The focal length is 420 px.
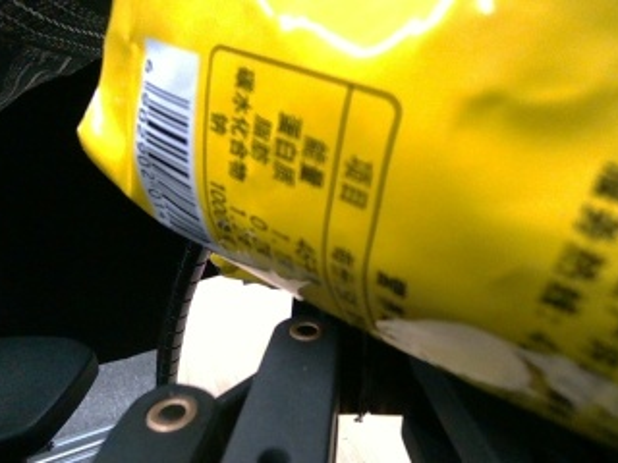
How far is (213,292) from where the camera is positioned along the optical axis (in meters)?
0.404

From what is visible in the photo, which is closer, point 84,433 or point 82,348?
point 82,348

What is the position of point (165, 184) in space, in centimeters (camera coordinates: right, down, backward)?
(-2.5, -0.8, -7.4)

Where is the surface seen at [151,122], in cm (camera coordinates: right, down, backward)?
(-2.6, -1.8, -7.0)

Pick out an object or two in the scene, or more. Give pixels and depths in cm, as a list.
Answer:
- bag [481,164]: 4.6 cm

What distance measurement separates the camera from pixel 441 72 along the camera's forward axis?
46 millimetres

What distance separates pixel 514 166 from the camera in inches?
1.76

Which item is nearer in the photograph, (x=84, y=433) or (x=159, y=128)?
(x=159, y=128)

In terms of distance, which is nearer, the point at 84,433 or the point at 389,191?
the point at 389,191

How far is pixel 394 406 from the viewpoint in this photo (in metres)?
0.082

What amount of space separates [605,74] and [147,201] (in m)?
0.071

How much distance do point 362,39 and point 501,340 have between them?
0.041 meters

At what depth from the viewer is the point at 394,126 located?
0.049 meters

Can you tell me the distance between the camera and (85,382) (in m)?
0.276

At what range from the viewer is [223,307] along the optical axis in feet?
1.233

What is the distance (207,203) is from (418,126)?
38 mm

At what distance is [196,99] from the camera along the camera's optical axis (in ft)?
0.207

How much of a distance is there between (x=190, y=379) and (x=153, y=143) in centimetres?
26.3
